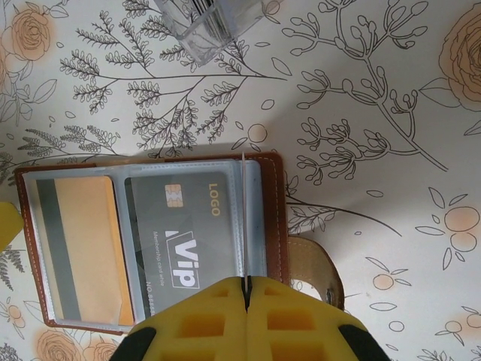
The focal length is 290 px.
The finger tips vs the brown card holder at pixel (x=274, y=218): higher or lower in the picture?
Lower
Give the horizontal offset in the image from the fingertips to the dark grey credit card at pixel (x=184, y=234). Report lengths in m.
0.029 left
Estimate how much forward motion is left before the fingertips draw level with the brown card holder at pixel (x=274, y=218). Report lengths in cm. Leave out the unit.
4.7
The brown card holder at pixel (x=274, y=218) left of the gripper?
No
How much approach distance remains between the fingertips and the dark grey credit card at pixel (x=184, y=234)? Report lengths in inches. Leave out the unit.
1.9
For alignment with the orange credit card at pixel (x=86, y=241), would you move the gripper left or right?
left
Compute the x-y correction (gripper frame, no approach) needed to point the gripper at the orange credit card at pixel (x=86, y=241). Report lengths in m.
0.087 left / 0.027 down
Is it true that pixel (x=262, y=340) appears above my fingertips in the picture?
No
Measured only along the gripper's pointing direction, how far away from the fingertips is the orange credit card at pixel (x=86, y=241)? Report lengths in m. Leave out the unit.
0.063
